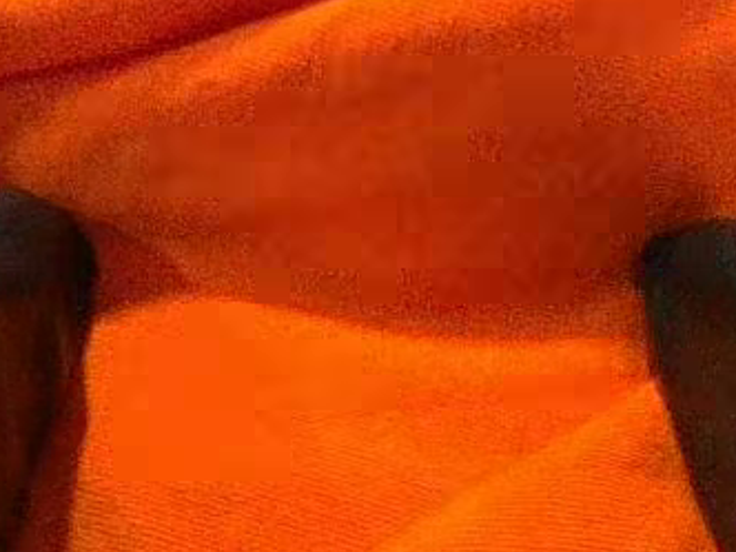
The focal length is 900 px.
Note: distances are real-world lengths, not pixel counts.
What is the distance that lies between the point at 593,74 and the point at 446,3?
16 mm

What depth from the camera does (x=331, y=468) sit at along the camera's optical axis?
90mm

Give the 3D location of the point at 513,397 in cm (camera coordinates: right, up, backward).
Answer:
(1.5, -1.3, -9.6)

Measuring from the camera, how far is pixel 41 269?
8.2 cm

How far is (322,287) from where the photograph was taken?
0.321ft

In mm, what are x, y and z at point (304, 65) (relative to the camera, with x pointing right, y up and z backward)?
(-6, 21, -87)

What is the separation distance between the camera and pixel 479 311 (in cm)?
10.0

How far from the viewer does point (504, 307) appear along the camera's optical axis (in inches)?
3.97

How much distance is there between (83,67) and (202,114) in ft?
0.04

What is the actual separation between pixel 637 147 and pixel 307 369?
0.134 ft

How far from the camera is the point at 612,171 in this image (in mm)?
95

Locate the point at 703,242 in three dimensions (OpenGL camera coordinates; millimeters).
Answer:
(33, 3, -91)

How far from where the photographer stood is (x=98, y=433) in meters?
0.09

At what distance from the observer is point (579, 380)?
0.10 meters

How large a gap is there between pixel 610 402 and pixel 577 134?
0.03 m

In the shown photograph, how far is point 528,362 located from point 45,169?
0.05 m

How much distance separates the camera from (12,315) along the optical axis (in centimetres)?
7.5

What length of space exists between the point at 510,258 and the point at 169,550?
1.81 inches
